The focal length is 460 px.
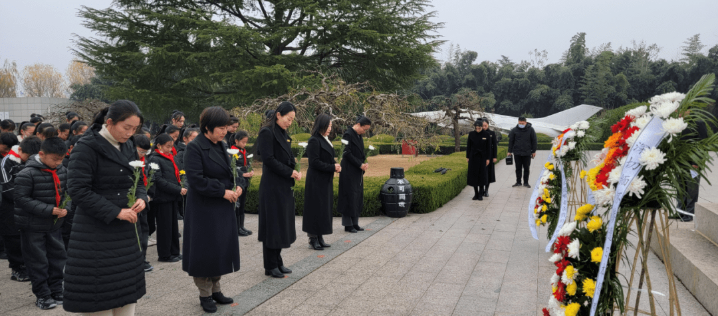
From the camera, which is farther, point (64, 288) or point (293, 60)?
point (293, 60)

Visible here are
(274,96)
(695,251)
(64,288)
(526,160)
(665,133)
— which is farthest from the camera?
(274,96)

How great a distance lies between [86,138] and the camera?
9.06 feet

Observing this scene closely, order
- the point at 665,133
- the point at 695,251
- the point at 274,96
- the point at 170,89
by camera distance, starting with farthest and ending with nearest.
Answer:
the point at 170,89 → the point at 274,96 → the point at 695,251 → the point at 665,133

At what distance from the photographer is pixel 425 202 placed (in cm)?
871

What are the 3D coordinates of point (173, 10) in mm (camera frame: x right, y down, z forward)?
(-8936, -7107, 22078)

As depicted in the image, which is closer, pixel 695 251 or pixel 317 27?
pixel 695 251

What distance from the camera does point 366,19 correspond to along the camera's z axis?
21984mm

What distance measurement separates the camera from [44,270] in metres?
4.07

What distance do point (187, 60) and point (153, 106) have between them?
356 centimetres

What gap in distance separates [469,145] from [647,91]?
179ft

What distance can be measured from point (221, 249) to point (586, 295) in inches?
105

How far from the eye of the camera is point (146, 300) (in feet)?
13.7

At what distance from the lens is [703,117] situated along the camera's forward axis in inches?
94.3

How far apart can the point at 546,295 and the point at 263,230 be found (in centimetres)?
282

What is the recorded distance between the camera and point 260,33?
920 inches

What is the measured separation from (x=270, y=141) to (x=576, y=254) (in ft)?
9.99

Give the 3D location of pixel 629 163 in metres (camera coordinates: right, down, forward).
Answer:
(1.41, 0.03, 2.38)

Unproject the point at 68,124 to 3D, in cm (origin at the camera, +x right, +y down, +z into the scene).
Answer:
(-395, -46, 621)

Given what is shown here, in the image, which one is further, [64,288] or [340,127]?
[340,127]

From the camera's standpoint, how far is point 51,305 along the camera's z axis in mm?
3965

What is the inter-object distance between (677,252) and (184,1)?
23783 millimetres

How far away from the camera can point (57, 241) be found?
4.25 meters
